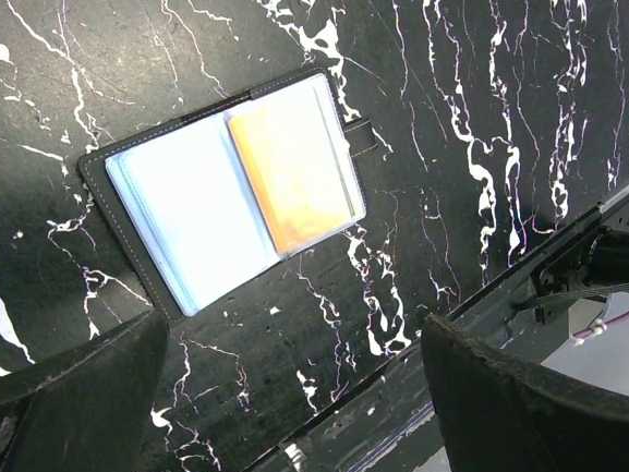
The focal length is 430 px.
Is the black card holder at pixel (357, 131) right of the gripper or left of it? right
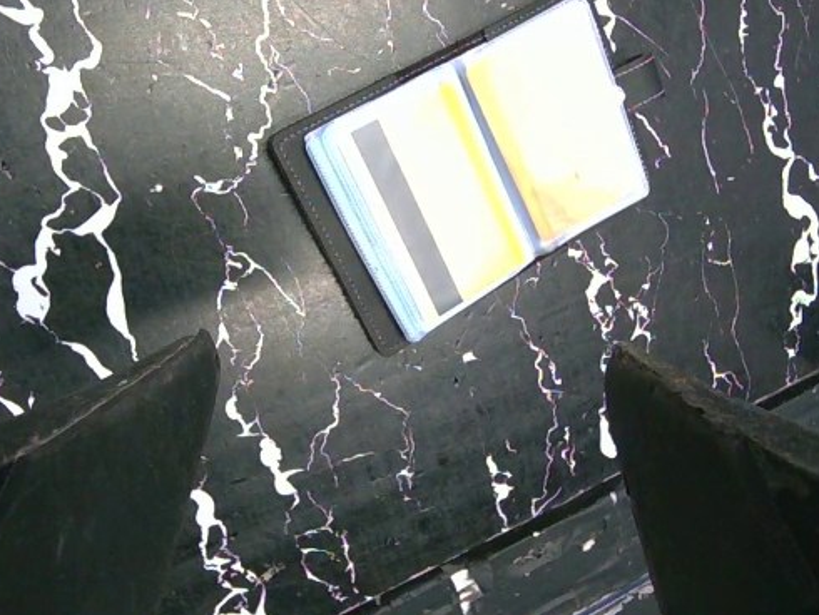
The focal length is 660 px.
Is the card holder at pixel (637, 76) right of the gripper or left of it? right
